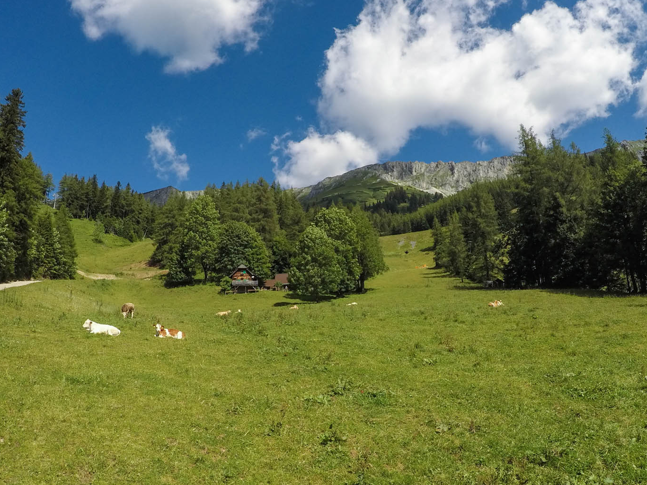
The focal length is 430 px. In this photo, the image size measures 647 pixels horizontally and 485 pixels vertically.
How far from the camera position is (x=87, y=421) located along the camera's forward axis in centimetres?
1273

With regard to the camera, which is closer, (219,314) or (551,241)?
(219,314)

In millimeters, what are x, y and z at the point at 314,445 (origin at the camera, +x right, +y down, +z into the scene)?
(-242, 5748, 11966)

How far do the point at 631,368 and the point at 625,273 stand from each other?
37.8m

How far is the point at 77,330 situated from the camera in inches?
917

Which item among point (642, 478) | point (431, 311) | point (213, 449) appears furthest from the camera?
point (431, 311)

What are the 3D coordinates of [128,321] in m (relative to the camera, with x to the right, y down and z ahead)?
(-12.37, 5.12, 28.59)

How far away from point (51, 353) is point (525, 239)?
55.1 m

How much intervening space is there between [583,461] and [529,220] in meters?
52.3

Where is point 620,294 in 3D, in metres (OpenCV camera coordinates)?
(29.18, 5.13, 40.08)

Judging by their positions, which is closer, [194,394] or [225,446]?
[225,446]

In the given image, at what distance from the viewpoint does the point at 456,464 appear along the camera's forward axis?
10402 mm

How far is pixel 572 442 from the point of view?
1061 centimetres

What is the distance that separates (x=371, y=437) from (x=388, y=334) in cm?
1230

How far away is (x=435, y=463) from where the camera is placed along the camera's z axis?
34.6 feet

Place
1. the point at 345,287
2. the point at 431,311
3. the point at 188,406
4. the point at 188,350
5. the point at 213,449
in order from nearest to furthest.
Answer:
the point at 213,449 < the point at 188,406 < the point at 188,350 < the point at 431,311 < the point at 345,287

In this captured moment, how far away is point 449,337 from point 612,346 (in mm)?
7545

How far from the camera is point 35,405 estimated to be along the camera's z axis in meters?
13.3

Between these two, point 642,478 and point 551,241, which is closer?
point 642,478

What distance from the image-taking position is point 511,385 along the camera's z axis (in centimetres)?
1482

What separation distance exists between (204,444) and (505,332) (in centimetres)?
1710

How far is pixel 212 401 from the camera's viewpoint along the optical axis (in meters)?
15.0

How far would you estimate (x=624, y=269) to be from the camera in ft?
142
